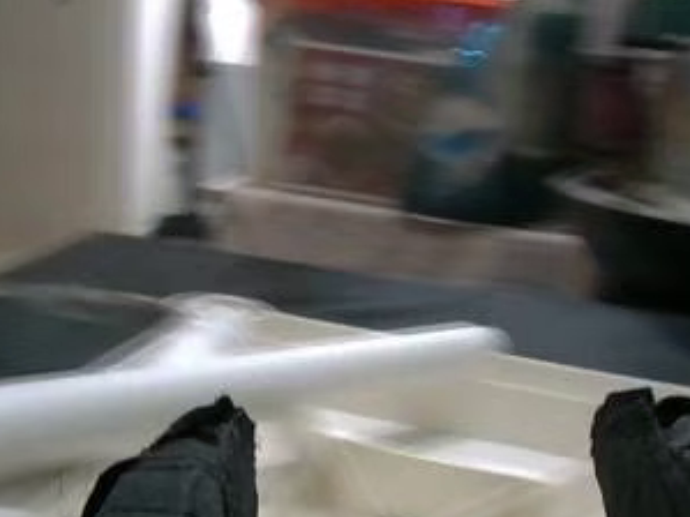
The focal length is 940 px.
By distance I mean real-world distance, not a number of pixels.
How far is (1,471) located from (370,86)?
93.9 cm

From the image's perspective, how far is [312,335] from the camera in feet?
1.62

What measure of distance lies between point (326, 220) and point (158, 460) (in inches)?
44.13

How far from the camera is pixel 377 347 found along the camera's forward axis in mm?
438

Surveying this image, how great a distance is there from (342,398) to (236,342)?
0.10 meters

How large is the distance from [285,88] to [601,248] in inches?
19.47

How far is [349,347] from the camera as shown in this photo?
16.95 inches

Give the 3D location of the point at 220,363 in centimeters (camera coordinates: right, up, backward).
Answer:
(-5.2, -4.4, -38.4)

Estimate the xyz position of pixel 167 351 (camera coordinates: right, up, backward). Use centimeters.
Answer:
(-9.0, -4.8, -46.5)

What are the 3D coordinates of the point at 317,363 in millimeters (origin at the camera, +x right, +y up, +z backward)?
(-13, -48, -413)

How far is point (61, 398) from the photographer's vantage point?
0.34 metres

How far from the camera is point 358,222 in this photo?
119.8cm

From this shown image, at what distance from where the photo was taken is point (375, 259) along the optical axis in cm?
120.1

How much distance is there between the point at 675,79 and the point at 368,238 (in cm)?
42.2

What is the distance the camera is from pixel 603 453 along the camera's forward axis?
0.10 m

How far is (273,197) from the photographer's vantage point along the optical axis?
1215mm

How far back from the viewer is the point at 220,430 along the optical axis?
95 millimetres
